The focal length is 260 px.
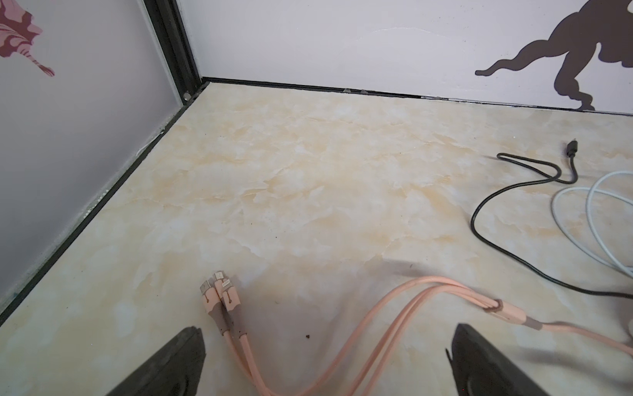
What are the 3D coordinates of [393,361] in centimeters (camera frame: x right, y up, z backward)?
(4.9, -9.7, -16.3)

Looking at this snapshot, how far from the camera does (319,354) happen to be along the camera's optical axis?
0.166 m

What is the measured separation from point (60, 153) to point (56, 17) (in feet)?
0.399

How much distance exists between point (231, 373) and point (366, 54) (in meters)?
0.402

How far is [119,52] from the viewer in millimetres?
325

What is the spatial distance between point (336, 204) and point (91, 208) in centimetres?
28.5

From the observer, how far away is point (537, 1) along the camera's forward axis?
1.063 ft

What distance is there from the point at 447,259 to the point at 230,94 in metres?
0.348

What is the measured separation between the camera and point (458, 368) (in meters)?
0.089

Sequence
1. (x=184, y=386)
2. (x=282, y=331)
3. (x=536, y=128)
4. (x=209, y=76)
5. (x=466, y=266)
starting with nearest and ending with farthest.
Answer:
(x=184, y=386) < (x=282, y=331) < (x=466, y=266) < (x=536, y=128) < (x=209, y=76)

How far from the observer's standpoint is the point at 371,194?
0.255 metres

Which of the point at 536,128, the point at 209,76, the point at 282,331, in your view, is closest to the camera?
the point at 282,331

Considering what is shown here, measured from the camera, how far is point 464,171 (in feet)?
0.908

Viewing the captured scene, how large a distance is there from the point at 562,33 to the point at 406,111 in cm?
23.8

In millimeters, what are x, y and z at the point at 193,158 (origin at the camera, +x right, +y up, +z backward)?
(-136, 42, -289)

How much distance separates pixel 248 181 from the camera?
26.7 cm

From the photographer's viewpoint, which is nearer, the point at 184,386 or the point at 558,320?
the point at 184,386

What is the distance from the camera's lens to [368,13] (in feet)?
1.164

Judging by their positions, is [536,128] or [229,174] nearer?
[229,174]

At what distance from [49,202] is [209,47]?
0.938ft

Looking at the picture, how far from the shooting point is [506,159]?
11.24 inches

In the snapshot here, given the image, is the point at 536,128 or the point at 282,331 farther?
the point at 536,128

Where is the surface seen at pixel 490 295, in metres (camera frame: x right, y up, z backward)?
(0.131, -0.068, -0.190)
